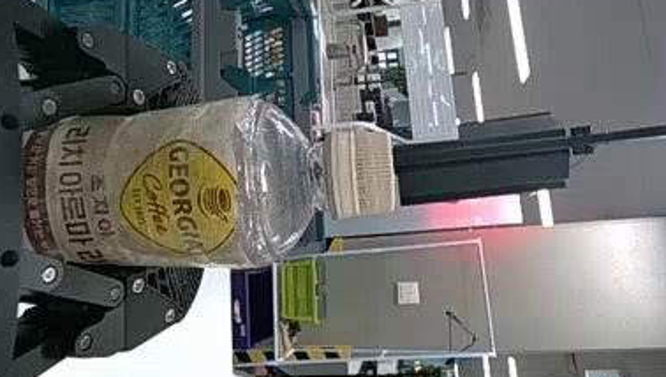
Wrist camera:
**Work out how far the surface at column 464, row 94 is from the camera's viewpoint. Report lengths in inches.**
The surface at column 464, row 94 sits about 248.9 inches away.

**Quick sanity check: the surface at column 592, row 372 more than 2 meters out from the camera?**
Yes.

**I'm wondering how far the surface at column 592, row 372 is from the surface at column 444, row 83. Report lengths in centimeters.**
Best guess: 270.2 centimeters.

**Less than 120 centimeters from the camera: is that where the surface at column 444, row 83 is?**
No.

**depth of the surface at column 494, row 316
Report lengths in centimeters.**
Close to 215.8 centimeters.

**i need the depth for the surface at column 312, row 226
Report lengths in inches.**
24.8 inches, roughly.

